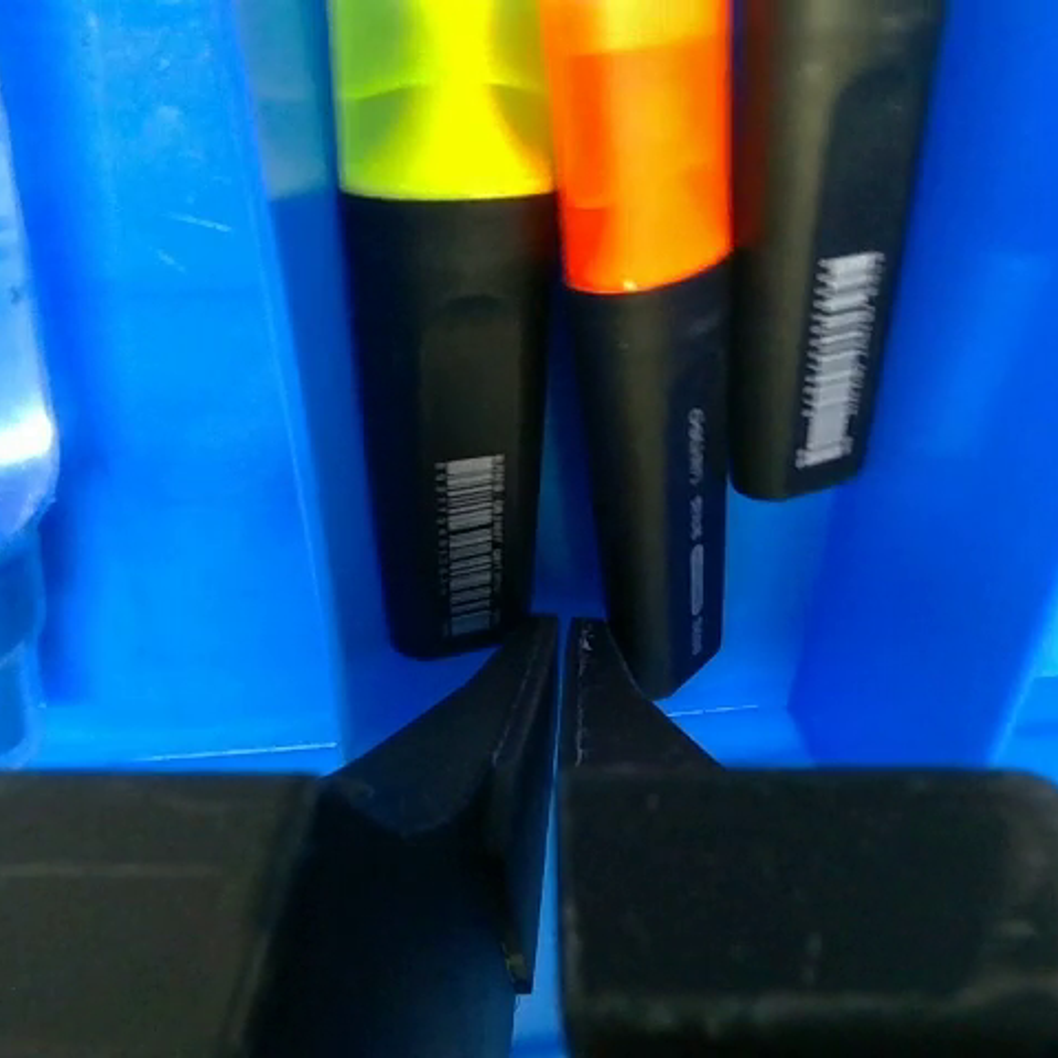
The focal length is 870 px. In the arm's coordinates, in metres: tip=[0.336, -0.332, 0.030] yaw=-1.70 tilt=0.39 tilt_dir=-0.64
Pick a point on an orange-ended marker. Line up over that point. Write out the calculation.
Orange-ended marker: pixel (638, 67)
Going straight down, the gripper lands at: (561, 630)
Offset right in the picture ≈ 0.007 m
Offset up in the picture ≈ 0.088 m
Picture right, in the arm's axes = (cos(yaw), sin(yaw)) = (cos(-1.70), sin(-1.70)) = (-0.129, -0.992)
Picture up, in the arm's axes = (-sin(yaw), cos(yaw)) = (0.992, -0.129)
Move = offset right × picture right + offset up × picture up = 0.007 × (-0.129, -0.992) + 0.088 × (0.992, -0.129) = (0.086, -0.018) m
Target = tip + move = (0.336, -0.332) + (0.086, -0.018) = (0.422, -0.350) m
Length of the move = √(0.086² + (-0.018)²) = 0.088 m
Lined up before moving (within 0.02 m)? 0.088 ≥ 0.02, so no
